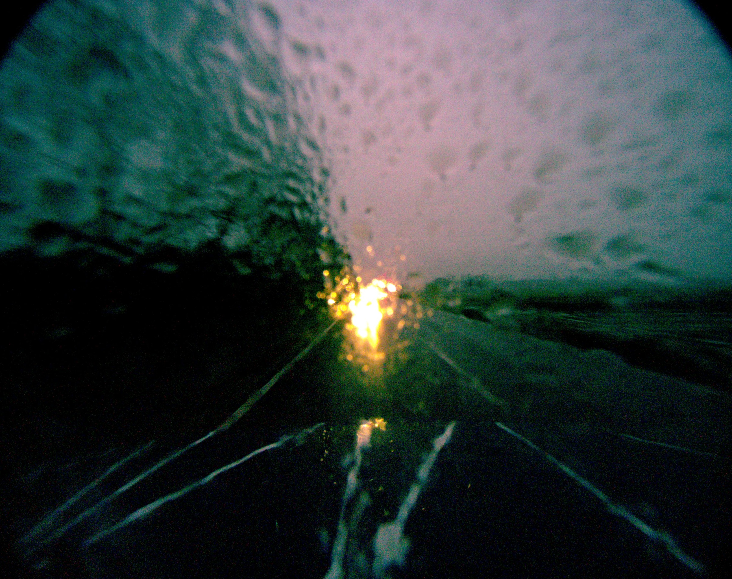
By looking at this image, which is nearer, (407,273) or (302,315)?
(407,273)

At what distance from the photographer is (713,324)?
18.1 metres

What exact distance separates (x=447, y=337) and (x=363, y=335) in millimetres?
2984

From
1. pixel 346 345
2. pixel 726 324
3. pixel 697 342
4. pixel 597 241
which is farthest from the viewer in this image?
pixel 726 324

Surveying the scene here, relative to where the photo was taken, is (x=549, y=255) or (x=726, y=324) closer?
(x=549, y=255)

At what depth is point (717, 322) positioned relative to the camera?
1898cm

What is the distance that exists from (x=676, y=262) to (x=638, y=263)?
0.30m

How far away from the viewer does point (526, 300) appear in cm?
5145

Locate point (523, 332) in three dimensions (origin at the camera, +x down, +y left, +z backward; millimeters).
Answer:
(1646, -6413, -10555)

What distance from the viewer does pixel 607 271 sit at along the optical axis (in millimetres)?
1886

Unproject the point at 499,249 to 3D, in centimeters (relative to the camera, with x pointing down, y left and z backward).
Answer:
(-35, -110, -214)

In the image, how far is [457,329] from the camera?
10605 mm

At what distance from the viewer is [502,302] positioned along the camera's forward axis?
49753 millimetres

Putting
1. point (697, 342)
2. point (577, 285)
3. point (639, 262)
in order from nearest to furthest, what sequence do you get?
point (639, 262) < point (577, 285) < point (697, 342)

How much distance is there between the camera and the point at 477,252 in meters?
2.42

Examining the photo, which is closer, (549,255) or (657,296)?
(549,255)

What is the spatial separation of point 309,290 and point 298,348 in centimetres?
2586

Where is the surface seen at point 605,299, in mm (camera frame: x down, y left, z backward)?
(1413, -45690, -49373)

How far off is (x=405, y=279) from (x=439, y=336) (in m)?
6.85

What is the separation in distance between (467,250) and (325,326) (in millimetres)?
11215

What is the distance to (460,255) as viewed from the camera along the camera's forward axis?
231 cm

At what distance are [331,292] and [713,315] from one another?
47.0 meters

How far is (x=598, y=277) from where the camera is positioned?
1.98 meters
